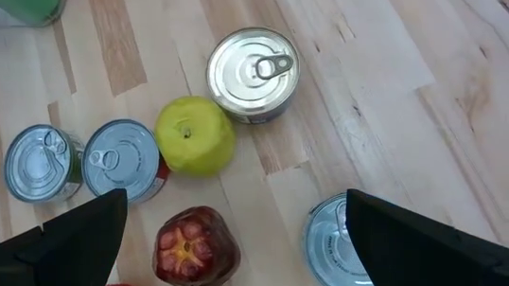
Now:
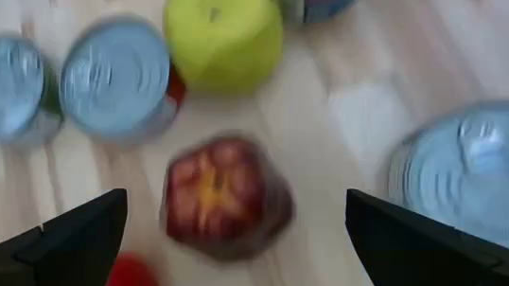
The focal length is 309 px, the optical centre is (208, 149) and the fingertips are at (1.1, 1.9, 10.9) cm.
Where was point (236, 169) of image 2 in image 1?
[197, 239]
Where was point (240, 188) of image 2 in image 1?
[200, 251]
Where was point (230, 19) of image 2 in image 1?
[196, 138]
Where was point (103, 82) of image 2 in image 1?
[113, 164]
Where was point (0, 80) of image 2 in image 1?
[36, 157]
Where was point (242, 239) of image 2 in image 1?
[201, 281]
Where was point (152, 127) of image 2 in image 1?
[147, 195]
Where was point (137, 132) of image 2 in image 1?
[136, 200]
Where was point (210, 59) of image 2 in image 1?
[184, 163]
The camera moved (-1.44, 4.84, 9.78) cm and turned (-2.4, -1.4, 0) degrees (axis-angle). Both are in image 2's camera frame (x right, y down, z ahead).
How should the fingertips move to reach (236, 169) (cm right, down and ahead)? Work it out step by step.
Match in image 1: (197, 239)
Lens distortion: small
With the camera's turn undone = (197, 239) rotated by (2.4, 1.4, 0) degrees = (205, 225)
Disparity in y = 225 - 169 = 56 px
Pixels from centre = 225 - 149 = 76 px
Depth = (focal length · move down - pixels from centre · move ahead) / disparity = (309 · 4.84 - 76 · 9.78) / 56 = (1495.56 - 743.28) / 56 = 752.28 / 56 = 13.4 cm
Right of the camera = (x - centre x) · depth / focal length = (236 - 208) · 13.4 / 309 = 1.2 cm
Down from the camera = (y - centre y) · depth / focal length = (169 - 149) · 13.4 / 309 = 0.9 cm
Offset = (right, down, depth) - fingertips = (1.2, 0.9, 13.4) - (1.1, 1.9, 10.9) = (0.1, -1.0, 2.5) cm
Between the fingers? no
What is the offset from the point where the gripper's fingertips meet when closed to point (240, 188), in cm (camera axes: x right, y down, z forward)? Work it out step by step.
Match in image 1: (200, 251)
Lens distortion: small
With the camera's turn undone = (200, 251) rotated by (2.4, 1.4, 0) degrees = (208, 237)
Disparity in y = 237 - 188 = 49 px
Pixels from centre = 237 - 149 = 88 px
Depth = (focal length · move down - pixels from centre · move ahead) / disparity = (309 · 4.84 - 88 · 9.78) / 49 = (1495.56 - 860.64) / 49 = 634.92 / 49 = 13.0 cm
Right of the camera = (x - centre x) · depth / focal length = (240 - 208) · 13.0 / 309 = 1.3 cm
Down from the camera = (y - centre y) · depth / focal length = (188 - 149) · 13.0 / 309 = 1.6 cm
Offset = (right, down, depth) - fingertips = (1.3, 1.6, 13.0) - (1.1, 1.9, 10.9) = (0.2, -0.3, 2.1) cm
Between the fingers? no
